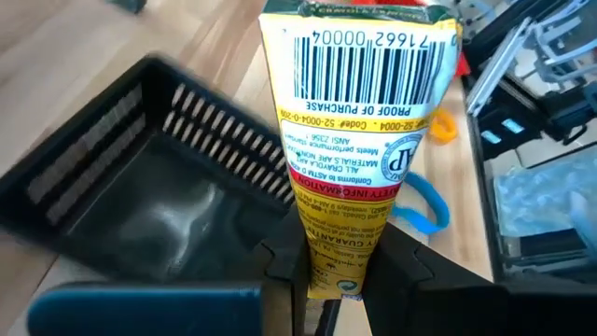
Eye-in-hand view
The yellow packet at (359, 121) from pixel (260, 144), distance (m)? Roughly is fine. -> 0.14 meters
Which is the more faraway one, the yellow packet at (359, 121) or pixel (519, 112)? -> pixel (519, 112)
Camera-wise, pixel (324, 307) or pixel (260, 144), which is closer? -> pixel (324, 307)
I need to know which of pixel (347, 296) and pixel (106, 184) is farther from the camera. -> pixel (106, 184)
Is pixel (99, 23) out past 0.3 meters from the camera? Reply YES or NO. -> NO
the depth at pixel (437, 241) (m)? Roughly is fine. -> 0.30 meters
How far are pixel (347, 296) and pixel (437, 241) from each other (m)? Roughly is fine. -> 0.24 meters
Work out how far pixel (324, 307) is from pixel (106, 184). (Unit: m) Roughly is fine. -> 0.14 meters
